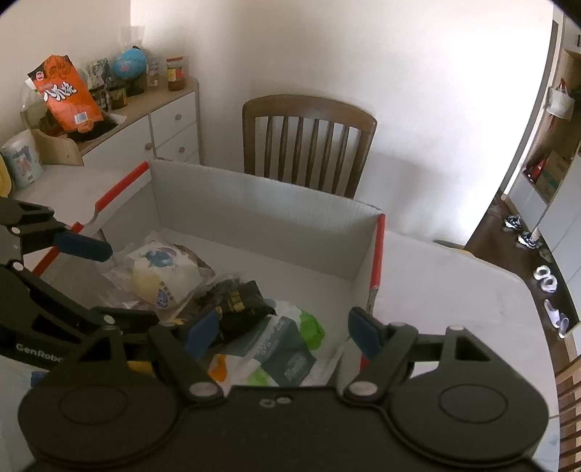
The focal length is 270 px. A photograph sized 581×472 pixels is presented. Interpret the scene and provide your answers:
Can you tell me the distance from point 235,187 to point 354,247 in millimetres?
143

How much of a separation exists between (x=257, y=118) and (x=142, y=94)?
486 millimetres

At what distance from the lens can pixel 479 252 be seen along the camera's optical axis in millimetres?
1600

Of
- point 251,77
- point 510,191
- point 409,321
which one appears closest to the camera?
point 409,321

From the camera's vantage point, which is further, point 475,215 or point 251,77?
point 475,215

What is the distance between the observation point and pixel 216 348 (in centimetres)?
21.8

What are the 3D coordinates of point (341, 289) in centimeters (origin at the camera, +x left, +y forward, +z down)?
(-6.8, 31.1, 4.9)

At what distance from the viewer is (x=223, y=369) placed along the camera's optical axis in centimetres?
18.8

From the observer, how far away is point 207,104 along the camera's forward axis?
0.95 m

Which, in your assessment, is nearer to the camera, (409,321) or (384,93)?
(409,321)

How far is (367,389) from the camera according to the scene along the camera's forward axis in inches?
2.18

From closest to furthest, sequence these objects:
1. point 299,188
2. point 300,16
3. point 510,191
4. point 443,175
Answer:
point 299,188, point 300,16, point 443,175, point 510,191

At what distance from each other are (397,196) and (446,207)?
23.4cm

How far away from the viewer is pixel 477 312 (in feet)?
0.98

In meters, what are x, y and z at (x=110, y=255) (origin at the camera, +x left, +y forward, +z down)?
(0.153, 0.202, 0.006)

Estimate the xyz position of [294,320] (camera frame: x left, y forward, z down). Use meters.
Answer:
(-0.008, 0.214, 0.058)

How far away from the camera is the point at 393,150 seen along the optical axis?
91.5 centimetres

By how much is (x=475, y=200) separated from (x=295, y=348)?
1.13m

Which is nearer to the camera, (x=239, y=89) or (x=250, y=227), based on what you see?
(x=250, y=227)

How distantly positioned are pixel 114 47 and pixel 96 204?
40.72 inches

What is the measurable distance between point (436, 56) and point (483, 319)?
83.8 centimetres

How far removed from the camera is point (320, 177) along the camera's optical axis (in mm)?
1009

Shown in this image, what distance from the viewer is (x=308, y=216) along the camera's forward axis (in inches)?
10.91
